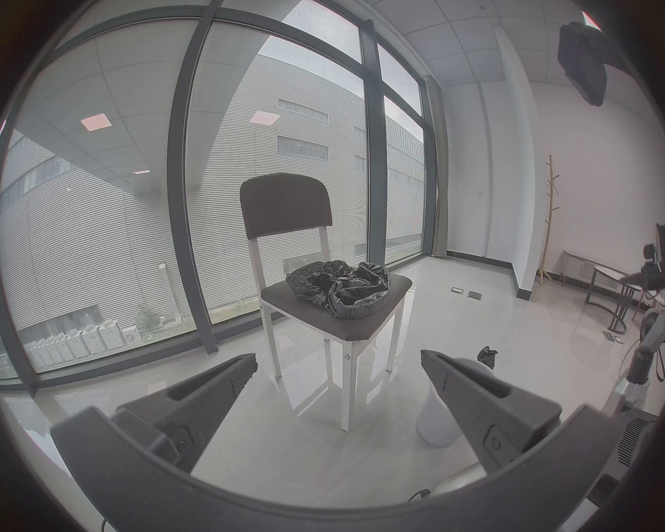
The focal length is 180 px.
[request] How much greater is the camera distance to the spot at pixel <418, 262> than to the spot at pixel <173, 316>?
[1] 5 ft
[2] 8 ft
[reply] [1]
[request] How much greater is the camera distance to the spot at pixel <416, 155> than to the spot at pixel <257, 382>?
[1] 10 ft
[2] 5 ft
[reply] [2]
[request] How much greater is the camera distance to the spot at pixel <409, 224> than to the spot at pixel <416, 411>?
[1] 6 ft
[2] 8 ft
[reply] [1]
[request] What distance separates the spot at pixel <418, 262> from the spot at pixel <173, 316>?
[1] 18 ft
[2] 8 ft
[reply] [2]
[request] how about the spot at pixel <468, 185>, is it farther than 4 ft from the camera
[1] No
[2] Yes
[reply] [2]
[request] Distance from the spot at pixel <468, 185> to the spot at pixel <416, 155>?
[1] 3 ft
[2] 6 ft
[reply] [1]
